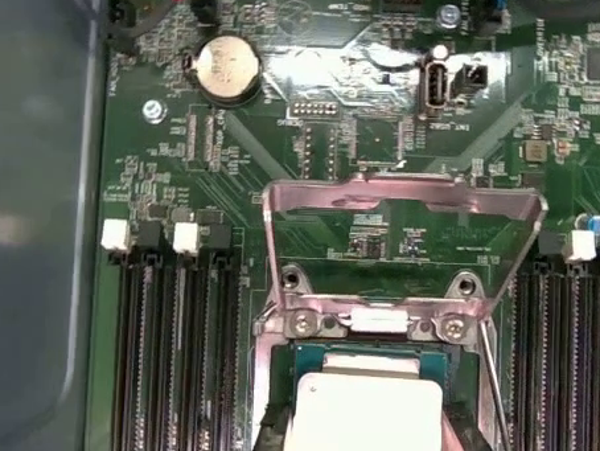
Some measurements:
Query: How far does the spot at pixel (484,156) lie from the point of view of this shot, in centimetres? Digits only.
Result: 16.7
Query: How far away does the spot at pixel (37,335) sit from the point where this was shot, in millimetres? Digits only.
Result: 148
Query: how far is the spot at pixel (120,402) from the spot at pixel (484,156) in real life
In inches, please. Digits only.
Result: 5.5
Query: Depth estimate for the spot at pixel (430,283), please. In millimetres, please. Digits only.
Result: 167
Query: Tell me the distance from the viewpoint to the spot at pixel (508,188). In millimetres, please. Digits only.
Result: 165
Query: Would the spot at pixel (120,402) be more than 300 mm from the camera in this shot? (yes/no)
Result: No.
